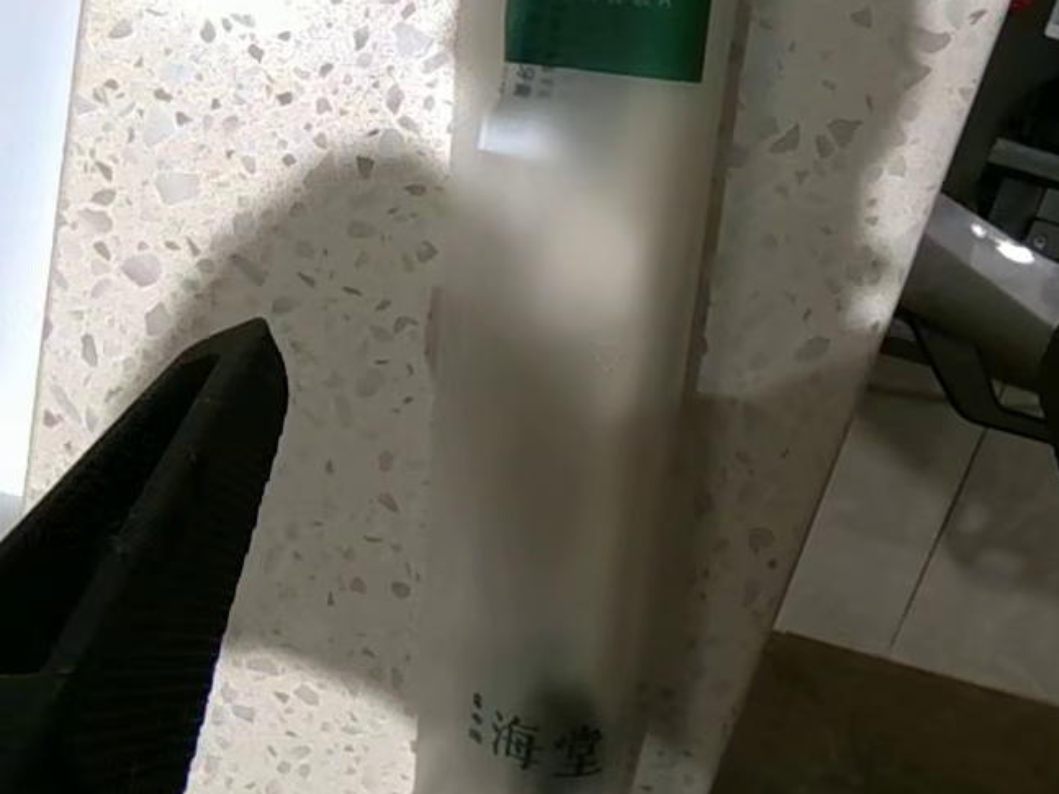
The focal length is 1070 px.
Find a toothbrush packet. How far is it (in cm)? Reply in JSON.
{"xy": [576, 354], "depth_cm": 15.3}
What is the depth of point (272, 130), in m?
0.157
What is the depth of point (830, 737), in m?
1.013
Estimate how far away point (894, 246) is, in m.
0.158
